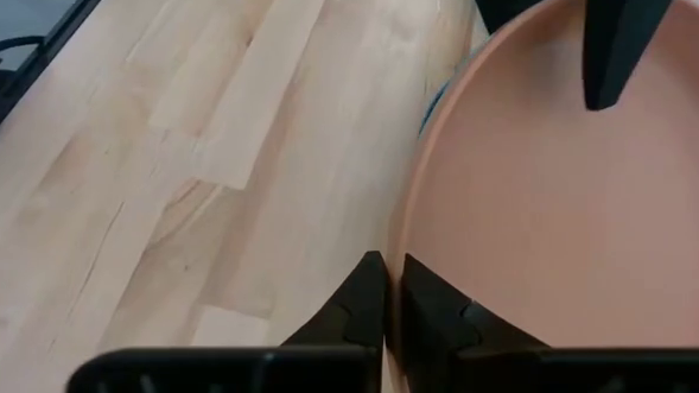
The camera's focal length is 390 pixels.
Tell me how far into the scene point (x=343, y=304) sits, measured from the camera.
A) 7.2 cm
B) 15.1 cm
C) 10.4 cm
A
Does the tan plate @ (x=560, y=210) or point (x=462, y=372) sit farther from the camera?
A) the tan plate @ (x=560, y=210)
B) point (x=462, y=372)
A
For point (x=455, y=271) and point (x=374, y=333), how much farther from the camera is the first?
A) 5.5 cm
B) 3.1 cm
A
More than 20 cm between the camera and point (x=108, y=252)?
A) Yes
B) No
A
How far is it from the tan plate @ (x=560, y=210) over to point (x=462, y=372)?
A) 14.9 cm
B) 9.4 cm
B
